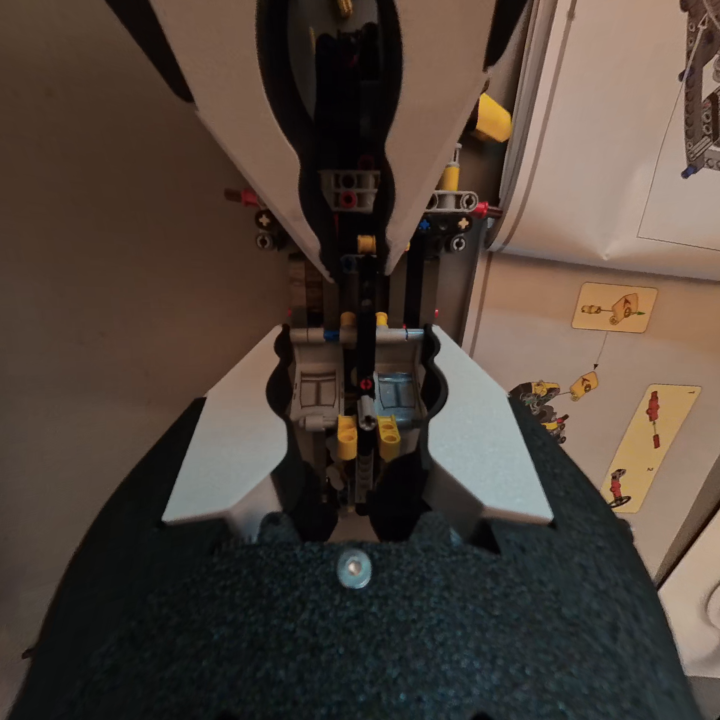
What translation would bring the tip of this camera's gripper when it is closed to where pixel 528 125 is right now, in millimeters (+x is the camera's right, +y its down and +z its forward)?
(70, -81, -28)

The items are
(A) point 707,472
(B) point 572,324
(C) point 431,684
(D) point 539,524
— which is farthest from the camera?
(A) point 707,472

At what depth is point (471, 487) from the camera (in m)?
0.065

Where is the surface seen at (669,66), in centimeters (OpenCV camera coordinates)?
(12.9, -12.2, 12.6)

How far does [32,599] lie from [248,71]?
1.091ft

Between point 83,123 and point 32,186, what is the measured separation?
37mm

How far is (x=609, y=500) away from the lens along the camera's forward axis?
20.9cm

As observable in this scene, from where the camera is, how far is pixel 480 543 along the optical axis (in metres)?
0.064

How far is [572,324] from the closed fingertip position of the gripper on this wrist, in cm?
11.7

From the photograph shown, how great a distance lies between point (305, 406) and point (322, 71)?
12.9cm

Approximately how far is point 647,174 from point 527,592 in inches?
7.02

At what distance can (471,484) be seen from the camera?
66 mm

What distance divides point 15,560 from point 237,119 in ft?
0.969

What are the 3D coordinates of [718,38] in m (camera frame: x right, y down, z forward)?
(0.149, -0.133, 0.125)

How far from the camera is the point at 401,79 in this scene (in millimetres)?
65

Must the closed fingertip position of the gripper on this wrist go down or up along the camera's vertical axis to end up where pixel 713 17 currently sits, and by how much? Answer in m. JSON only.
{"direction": "up", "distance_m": 0.125}

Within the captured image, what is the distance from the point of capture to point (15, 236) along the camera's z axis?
13.8 centimetres

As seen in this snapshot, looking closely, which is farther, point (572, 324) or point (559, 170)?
point (572, 324)

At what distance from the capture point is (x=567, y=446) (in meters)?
0.193

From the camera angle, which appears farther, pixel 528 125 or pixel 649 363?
pixel 649 363

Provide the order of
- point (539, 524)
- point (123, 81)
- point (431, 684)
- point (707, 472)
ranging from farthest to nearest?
point (707, 472) → point (123, 81) → point (539, 524) → point (431, 684)

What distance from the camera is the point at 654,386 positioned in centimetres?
18.0

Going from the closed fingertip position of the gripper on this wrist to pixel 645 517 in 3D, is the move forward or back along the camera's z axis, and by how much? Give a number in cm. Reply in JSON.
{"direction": "forward", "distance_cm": 6.4}

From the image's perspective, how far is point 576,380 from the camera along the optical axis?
0.577 ft

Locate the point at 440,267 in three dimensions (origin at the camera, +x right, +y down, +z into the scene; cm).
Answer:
(4.1, -4.8, 15.5)

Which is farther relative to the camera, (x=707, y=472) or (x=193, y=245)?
(x=707, y=472)

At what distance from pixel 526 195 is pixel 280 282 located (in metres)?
0.118
